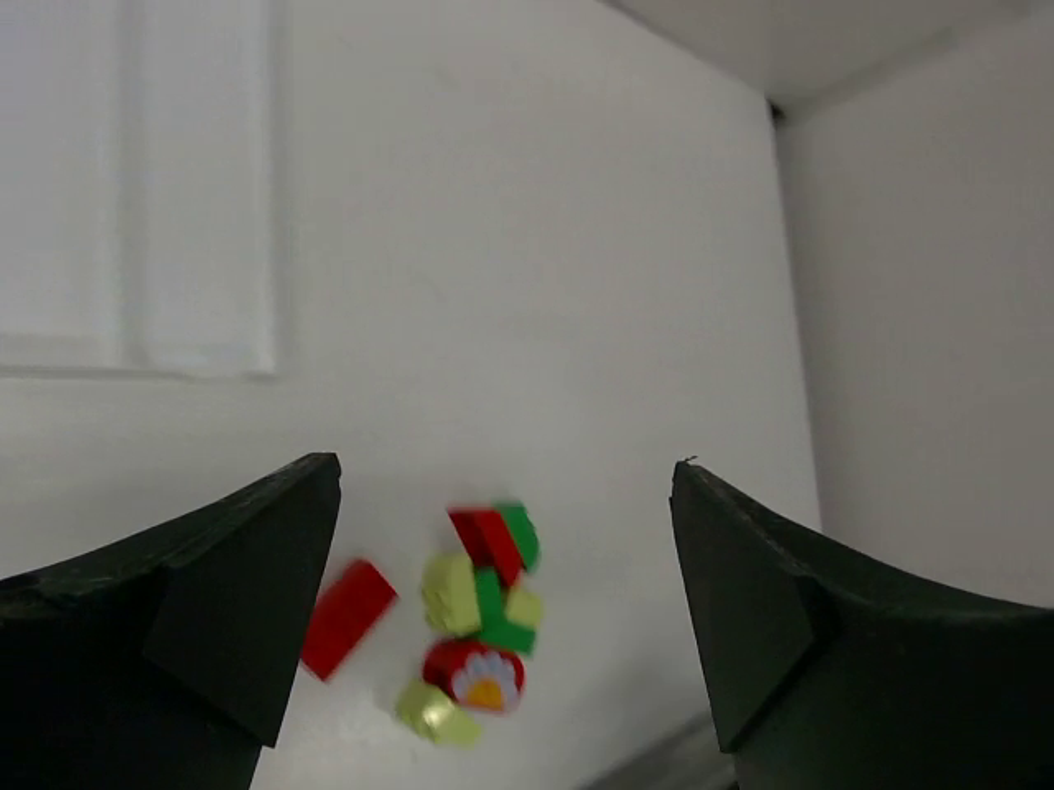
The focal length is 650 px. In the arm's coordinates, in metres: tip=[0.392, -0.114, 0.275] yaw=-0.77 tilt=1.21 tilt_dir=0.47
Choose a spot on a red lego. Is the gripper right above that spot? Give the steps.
Red lego: at (481, 527)
Spot straight below the gripper: (197, 504)
Error right in the image: about 0.167 m
Error up in the image: about -0.009 m
Image right, in the arm's axes = (cos(yaw), sin(yaw)) = (cos(-0.77), sin(-0.77)) = (0.718, -0.696)
Image up, in the arm's axes = (-sin(yaw), cos(yaw)) = (0.696, 0.718)
Move = error right * image right + error up * image up = 0.167 * (0.718, -0.696) + (-0.009) * (0.696, 0.718) = (0.114, -0.123) m
New position = tip + move = (0.392, -0.114) + (0.114, -0.123) = (0.506, -0.237) m
Distance to move = sqrt(0.114^2 + (-0.123)^2) = 0.168 m
Lined up (within 0.02 m)? 0.168 >= 0.02, so no
